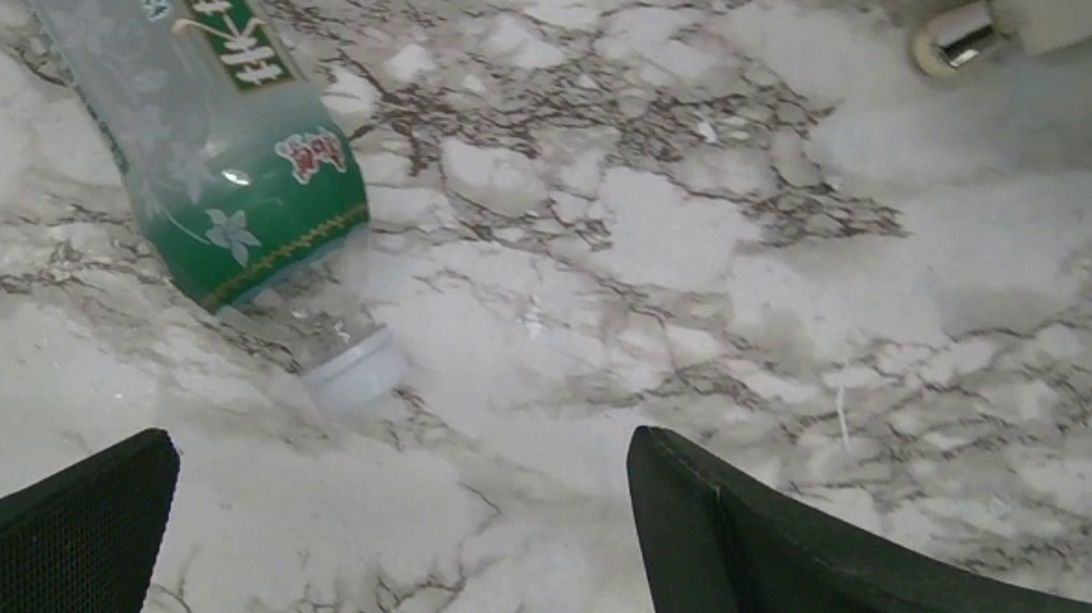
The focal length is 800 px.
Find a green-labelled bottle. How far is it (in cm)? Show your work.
Position in the image: (204, 116)
Edge pixels: (122, 171), (299, 70)
Apparent size = sqrt((299 - 122)^2 + (171 - 70)^2) = 204 px
Physical size ≈ 5.5 cm
Depth = focal length * physical size / apparent size = 800 * 5.5 / 204 = 21.6 cm
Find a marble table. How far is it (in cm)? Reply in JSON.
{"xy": [791, 263], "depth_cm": 30.0}
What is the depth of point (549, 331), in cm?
28.4
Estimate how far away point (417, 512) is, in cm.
27.6
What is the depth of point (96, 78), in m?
0.20
